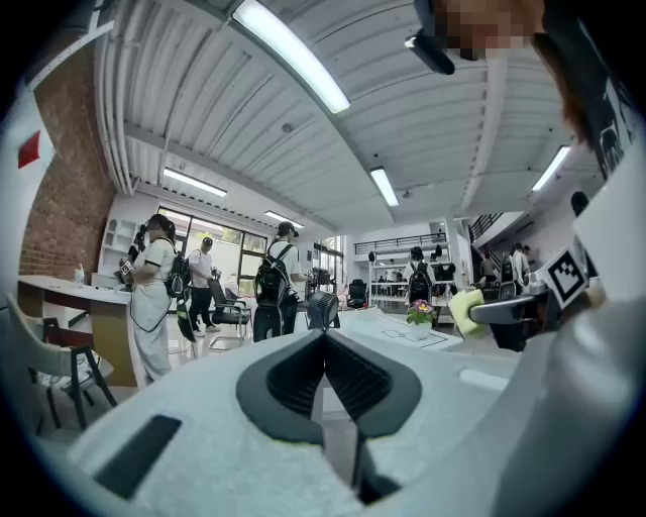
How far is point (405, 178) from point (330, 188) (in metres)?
1.47

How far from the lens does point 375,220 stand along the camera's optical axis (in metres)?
4.39

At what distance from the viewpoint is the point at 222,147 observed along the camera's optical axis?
1806 mm

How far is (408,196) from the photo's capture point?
2.47m

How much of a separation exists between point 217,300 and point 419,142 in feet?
11.90

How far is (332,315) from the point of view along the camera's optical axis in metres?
0.65

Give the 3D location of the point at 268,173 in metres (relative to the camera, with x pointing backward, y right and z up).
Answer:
(-2.512, -0.995, 1.482)

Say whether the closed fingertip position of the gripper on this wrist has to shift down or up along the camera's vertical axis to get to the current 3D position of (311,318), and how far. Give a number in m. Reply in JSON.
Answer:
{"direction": "down", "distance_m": 0.214}

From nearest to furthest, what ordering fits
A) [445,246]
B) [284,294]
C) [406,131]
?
1. [284,294]
2. [406,131]
3. [445,246]

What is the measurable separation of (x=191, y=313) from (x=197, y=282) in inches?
22.02

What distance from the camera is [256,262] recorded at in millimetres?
4934

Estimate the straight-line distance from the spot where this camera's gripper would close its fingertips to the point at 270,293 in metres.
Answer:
1.34

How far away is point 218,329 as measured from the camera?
7.835 feet

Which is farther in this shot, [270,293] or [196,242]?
[196,242]

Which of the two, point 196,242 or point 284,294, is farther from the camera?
point 196,242

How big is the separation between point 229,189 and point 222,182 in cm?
28.3

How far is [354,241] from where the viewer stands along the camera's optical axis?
6.00 m

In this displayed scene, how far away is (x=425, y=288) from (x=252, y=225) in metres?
4.75

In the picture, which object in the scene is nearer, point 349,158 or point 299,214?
point 349,158

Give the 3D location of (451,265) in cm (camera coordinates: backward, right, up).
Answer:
(-267.1, 270.7, -23.0)

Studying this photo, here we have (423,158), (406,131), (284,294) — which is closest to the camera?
(284,294)

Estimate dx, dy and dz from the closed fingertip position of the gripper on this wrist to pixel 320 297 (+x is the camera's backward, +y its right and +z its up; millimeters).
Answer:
(-516, -21, -128)

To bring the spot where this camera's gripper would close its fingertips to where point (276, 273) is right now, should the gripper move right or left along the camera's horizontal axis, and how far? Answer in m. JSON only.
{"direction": "left", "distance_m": 0.429}

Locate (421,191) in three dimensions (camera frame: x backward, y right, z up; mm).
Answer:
(-2803, 2089, 1345)

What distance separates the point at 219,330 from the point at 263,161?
10.445 ft

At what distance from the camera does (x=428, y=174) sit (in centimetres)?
227.4

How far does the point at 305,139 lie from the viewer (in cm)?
183.7
